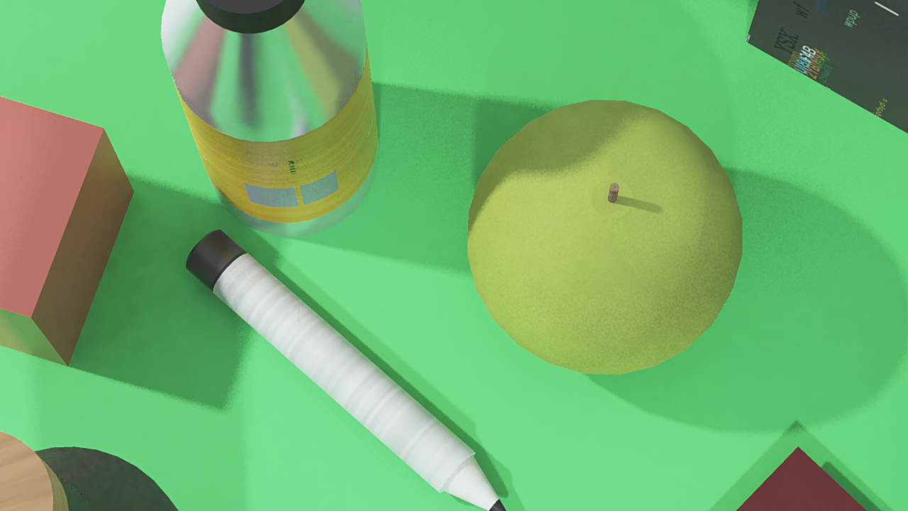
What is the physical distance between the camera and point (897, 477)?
64.9cm

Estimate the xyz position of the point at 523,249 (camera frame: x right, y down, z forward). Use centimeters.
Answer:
(1.9, -0.2, 60.1)

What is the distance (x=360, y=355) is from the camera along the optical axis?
25.48 inches

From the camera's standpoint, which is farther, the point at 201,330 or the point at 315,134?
the point at 201,330

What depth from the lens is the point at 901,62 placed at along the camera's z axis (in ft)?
2.09

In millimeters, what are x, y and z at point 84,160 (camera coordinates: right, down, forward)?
(-105, -27, 616)

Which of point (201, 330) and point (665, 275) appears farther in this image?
point (201, 330)

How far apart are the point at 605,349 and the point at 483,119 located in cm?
10.6

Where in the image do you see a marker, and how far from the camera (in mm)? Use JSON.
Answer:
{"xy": [340, 370], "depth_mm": 642}

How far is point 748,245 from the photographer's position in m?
0.67

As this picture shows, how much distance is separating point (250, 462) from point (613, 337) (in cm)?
12.2

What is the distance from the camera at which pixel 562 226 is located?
596 millimetres

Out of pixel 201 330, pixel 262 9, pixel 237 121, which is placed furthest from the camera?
pixel 201 330

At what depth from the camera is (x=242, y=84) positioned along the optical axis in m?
0.56

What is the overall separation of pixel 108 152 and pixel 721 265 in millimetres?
180

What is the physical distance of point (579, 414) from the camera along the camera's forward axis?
65.4 centimetres

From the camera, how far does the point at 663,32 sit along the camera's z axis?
68.9 cm

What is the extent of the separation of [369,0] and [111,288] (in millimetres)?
123
